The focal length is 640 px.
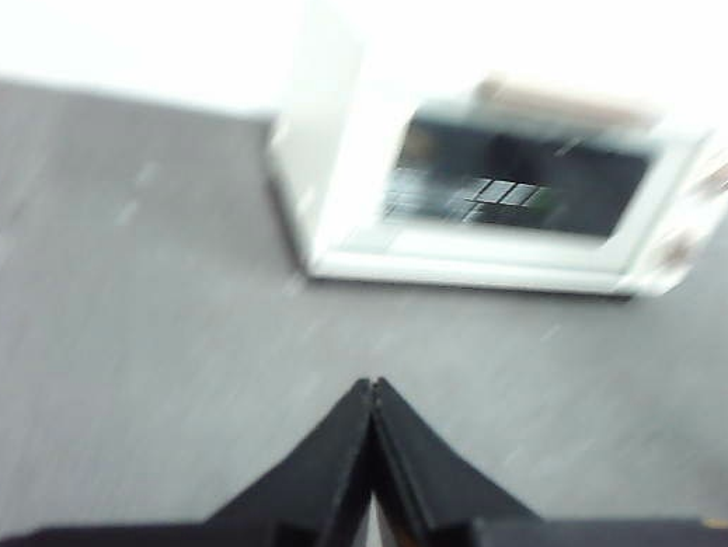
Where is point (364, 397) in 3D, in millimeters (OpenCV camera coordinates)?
(0, 23, 119)

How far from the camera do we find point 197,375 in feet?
1.311

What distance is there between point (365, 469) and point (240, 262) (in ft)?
1.386

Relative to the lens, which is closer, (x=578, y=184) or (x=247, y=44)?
(x=578, y=184)

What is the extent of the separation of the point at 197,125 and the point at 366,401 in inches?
26.44

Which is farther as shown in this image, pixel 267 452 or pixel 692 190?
pixel 692 190

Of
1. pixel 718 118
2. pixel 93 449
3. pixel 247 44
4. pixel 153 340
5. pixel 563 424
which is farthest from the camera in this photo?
pixel 247 44

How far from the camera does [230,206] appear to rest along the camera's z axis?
592mm

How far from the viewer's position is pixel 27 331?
1.288ft

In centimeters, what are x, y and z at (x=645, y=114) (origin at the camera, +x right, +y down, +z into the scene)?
(20.5, -11.6, 46.3)

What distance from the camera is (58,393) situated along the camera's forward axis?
359 mm

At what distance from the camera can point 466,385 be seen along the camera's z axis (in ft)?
1.499

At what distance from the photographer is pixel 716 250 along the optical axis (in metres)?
0.811

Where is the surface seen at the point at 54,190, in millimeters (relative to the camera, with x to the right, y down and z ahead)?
(-258, -70, 535)

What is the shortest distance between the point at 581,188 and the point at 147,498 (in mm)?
381

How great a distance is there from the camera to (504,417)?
1.433 ft

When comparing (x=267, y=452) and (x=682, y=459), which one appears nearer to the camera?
(x=267, y=452)

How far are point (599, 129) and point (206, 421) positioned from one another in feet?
1.126

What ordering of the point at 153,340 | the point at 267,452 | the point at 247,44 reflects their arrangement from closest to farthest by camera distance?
the point at 267,452, the point at 153,340, the point at 247,44

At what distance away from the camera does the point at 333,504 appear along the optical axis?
83 millimetres

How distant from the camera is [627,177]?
1.670ft

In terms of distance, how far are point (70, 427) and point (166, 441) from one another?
1.96 inches

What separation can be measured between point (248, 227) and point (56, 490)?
0.979 feet
